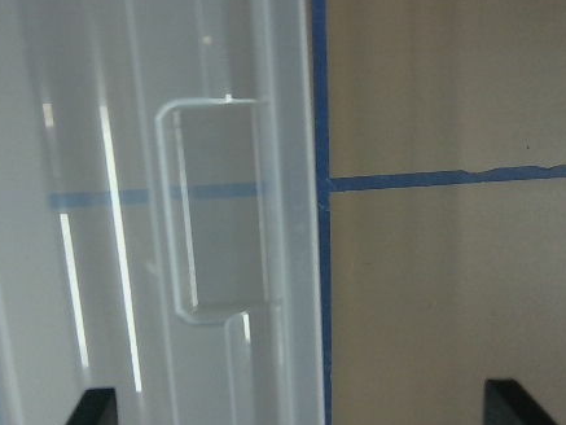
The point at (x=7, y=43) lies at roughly thirty-seven centimetres from the camera.
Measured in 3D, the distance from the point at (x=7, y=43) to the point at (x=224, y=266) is twenty-one centimetres.
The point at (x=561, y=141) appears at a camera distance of forty-four centimetres.
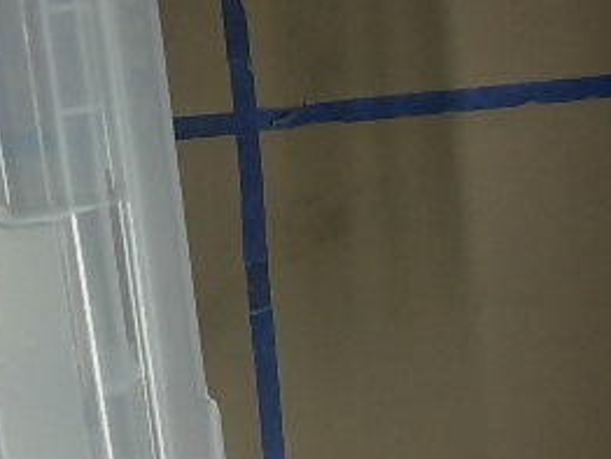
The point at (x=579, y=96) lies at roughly forty-seven centimetres from the camera.
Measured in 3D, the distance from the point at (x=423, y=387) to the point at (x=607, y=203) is eleven centimetres.
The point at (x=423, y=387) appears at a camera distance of forty-nine centimetres.
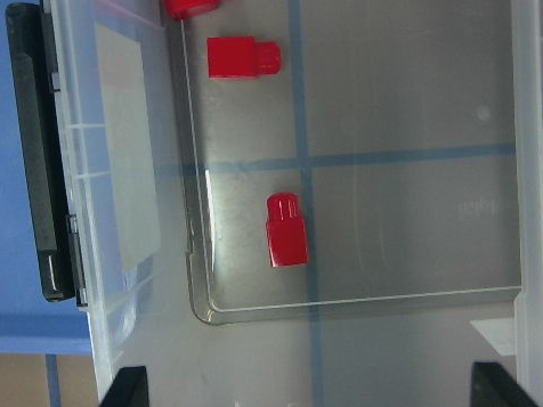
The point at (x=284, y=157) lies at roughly forty-five centimetres from the camera.
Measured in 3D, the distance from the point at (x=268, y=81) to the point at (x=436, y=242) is twenty centimetres.
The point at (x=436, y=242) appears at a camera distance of forty-six centimetres.
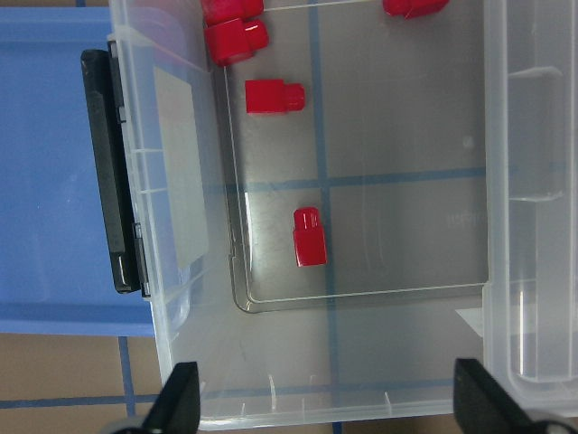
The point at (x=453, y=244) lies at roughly forty-five centimetres from the camera.
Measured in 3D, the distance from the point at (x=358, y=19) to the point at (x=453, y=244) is twenty-five centimetres.
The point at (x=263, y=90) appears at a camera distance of forty centimetres.
